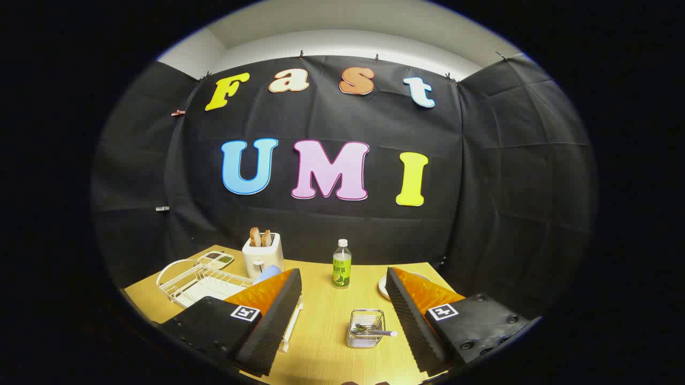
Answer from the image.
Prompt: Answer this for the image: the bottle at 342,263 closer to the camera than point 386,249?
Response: Yes

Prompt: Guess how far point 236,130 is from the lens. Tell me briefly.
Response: Approximately 70.0cm.

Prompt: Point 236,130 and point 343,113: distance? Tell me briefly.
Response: Roughly 55.2cm in a straight line.

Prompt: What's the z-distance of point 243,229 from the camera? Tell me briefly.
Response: I'd estimate 75.1cm.

